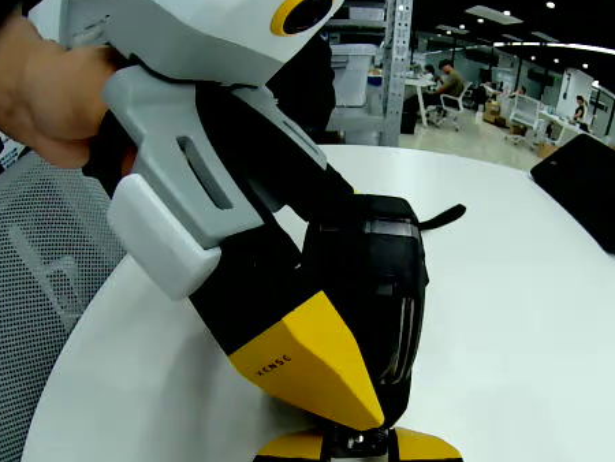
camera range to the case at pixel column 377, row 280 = 8.6 cm
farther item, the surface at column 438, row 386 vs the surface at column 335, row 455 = The surface at column 438, row 386
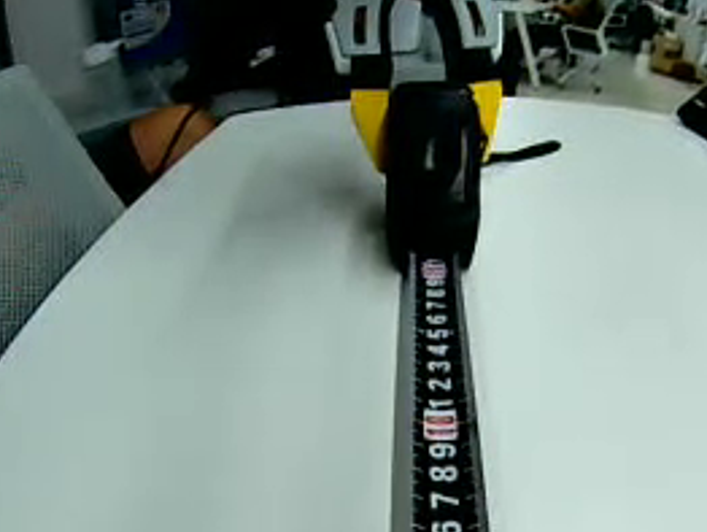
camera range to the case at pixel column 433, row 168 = 25.8 cm
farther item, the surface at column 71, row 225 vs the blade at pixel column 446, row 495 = The surface at column 71, row 225
